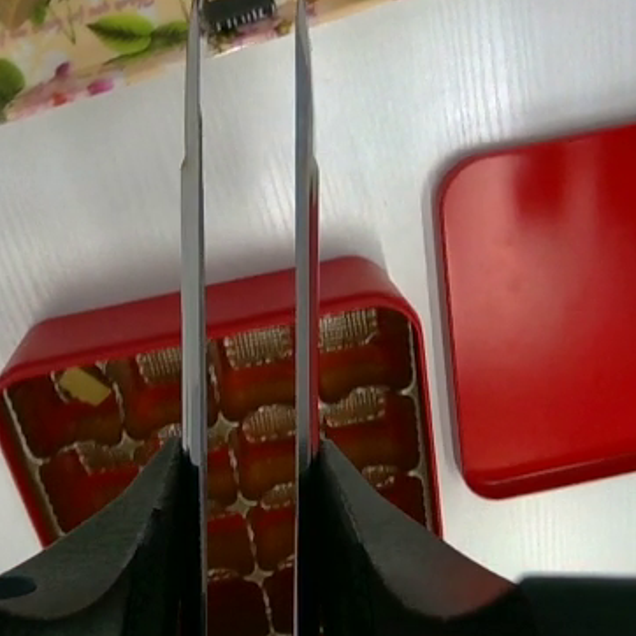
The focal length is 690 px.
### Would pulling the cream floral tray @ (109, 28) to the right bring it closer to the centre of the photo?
Yes

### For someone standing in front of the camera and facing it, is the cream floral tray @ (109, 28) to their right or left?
Right

